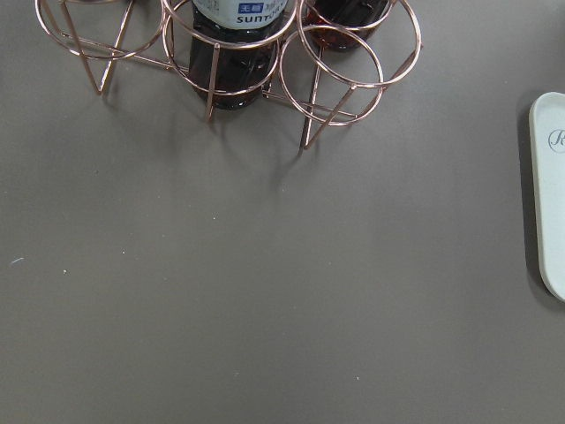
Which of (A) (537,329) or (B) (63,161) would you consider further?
(A) (537,329)

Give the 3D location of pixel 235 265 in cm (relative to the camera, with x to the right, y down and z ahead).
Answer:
(-3.9, 4.2, 33.5)

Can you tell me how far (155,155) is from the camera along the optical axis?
13.29 inches

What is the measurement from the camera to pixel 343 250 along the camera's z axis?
0.36m

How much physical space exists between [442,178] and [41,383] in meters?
0.38

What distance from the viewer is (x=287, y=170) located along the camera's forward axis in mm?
362

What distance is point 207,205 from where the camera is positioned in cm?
33.9

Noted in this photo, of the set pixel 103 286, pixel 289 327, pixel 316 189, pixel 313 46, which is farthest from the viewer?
pixel 313 46

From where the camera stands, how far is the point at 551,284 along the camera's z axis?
0.39 m

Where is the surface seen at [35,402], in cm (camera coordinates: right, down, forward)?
(-17.3, 13.1, 28.5)

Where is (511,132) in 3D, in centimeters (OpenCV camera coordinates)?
(23.8, -8.5, 42.7)

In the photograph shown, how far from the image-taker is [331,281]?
35.1 cm

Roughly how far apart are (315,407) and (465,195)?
9.45 inches

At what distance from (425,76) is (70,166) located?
34.1 centimetres

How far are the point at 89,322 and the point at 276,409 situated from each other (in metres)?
0.16

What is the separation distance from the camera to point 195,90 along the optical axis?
0.35m

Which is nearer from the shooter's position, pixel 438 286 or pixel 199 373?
pixel 199 373

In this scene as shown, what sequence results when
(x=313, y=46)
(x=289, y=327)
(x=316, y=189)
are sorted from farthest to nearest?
1. (x=313, y=46)
2. (x=316, y=189)
3. (x=289, y=327)

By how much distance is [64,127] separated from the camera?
0.33 m

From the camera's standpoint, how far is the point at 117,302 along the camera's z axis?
31.0cm

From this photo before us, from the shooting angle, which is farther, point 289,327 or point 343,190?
point 343,190

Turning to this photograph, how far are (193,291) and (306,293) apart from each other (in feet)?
0.30

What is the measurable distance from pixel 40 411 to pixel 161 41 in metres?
0.30
